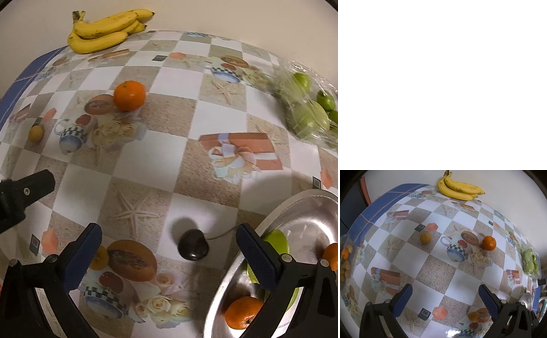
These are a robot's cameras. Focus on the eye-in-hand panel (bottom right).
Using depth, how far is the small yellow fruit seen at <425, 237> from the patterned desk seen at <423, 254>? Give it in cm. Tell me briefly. Straight line: 3.6 cm.
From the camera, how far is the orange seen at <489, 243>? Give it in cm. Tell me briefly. Its depth is about 17.0 cm.
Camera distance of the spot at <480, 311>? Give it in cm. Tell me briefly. Roughly 14.6 cm.
